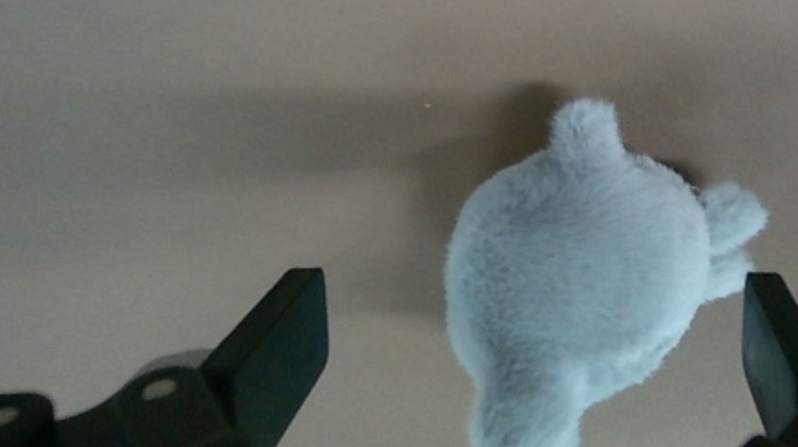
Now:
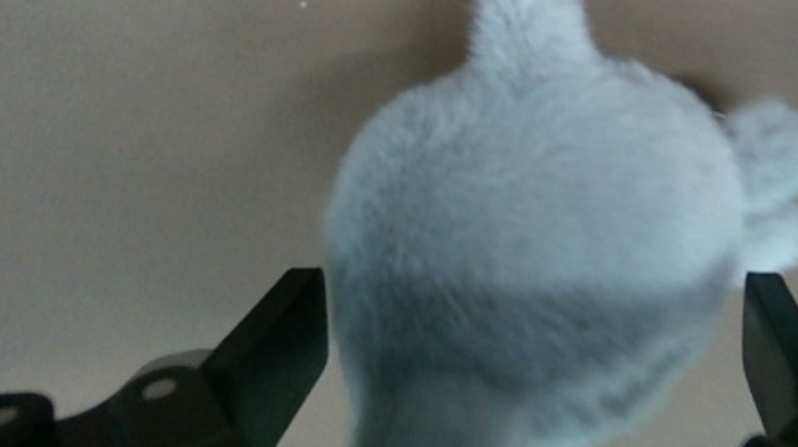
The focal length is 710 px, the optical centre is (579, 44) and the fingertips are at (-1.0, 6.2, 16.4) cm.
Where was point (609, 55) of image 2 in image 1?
[630, 152]
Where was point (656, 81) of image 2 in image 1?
[659, 169]
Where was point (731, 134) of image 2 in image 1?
[703, 203]
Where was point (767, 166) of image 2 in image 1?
[725, 226]
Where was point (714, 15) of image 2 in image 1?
[694, 121]
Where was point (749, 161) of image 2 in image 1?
[714, 221]
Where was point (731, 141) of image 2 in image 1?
[703, 208]
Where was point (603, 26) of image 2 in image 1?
[626, 132]
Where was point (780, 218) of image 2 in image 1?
[731, 258]
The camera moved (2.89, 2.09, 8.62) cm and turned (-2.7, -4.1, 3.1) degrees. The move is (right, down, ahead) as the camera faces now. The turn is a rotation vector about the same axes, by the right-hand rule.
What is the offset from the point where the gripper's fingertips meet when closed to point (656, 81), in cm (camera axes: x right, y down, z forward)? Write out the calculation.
Same point in image 1: (659, 169)
Lens distortion: small
With the camera's turn undone = (659, 169) rotated by (2.7, 4.1, -3.1) degrees = (716, 130)
Disparity in x = 716 − 656 = 60 px
Pixels from centre = 716 − 579 = 137 px
Depth = (focal length × move right − pixels from centre × move ahead) / disparity = (710 × 2.89 − 137 × 8.62) / 60 = (2051.9 − 1180.94) / 60 = 870.96 / 60 = 14.5 cm
Right of the camera = (x − centre x) × depth / focal length = (656 − 579) × 14.5 / 710 = 1.6 cm
Down from the camera = (y − centre y) × depth / focal length = (81 − 44) × 14.5 / 710 = 0.8 cm
From the fingertips = (right, down, depth) − fingertips = (1.6, 0.8, 14.5) − (-1.0, 6.2, 16.4) = (2.6, -5.4, -1.9) cm
Between the fingers? no
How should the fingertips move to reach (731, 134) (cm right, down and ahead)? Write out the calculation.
Same point in image 1: (703, 203)
Lens distortion: small
With the camera's turn undone = (703, 203) rotated by (2.7, 4.1, -3.1) degrees = (762, 162)
Disparity in x = 762 − 731 = 31 px
Pixels from centre = 762 − 579 = 183 px
Depth = (focal length × move right − pixels from centre × move ahead) / disparity = (710 × 2.89 − 183 × 8.62) / 31 = (2051.9 − 1577.46) / 31 = 474.44 / 31 = 15.3 cm
Right of the camera = (x − centre x) × depth / focal length = (731 − 579) × 15.3 / 710 = 3.3 cm
Down from the camera = (y − centre y) × depth / focal length = (134 − 44) × 15.3 / 710 = 1.9 cm
From the fingertips = (right, down, depth) − fingertips = (3.3, 1.9, 15.3) − (-1.0, 6.2, 16.4) = (4.3, -4.3, -1.1) cm
Between the fingers? no
